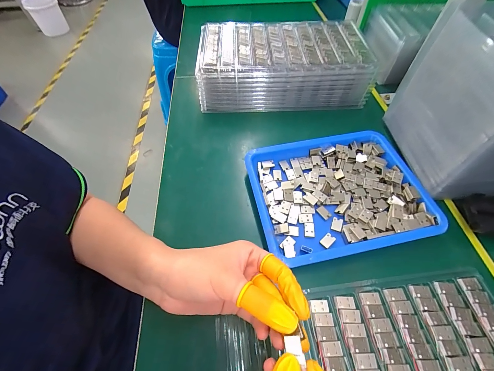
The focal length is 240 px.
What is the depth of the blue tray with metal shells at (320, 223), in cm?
31.5
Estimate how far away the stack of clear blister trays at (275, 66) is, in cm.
44.7
